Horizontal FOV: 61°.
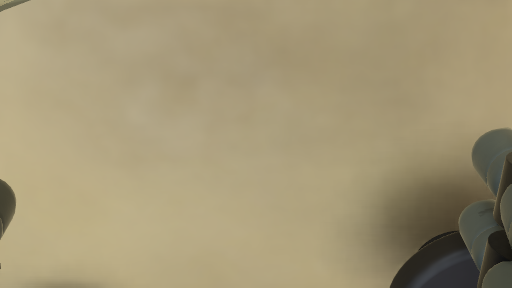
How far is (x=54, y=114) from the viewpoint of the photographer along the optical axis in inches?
7.14

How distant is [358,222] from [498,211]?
10.9 centimetres

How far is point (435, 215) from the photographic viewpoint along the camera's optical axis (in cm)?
20.9

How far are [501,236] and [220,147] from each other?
114 millimetres

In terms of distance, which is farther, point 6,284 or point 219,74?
point 6,284

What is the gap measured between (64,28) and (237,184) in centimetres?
9.6

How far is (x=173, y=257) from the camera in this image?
21.9 cm

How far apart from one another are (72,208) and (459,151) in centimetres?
18.0

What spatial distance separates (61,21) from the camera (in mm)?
164

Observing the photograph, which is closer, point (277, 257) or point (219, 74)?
point (219, 74)

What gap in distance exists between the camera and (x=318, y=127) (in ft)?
0.61

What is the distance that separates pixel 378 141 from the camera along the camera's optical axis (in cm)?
19.0

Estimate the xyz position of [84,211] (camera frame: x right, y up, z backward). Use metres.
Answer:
(-0.081, -0.032, -0.205)

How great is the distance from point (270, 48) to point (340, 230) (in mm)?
98

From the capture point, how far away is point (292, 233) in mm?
213

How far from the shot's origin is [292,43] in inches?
6.66

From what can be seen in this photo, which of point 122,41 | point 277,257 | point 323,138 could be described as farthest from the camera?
point 277,257

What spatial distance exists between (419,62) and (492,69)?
1.20 inches

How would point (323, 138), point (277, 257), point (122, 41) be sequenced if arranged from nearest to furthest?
point (122, 41)
point (323, 138)
point (277, 257)

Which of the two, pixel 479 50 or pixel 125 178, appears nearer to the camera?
pixel 479 50

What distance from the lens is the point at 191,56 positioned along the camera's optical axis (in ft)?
0.56

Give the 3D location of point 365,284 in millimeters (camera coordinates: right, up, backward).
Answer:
(58, -75, -230)

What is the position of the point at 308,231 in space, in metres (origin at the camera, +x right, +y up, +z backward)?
(0.026, -0.043, -0.213)
